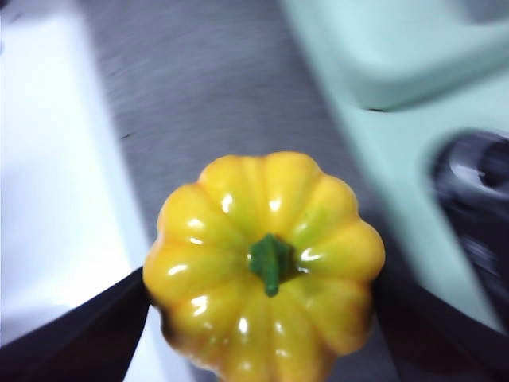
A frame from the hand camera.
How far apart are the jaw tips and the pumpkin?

2.6cm

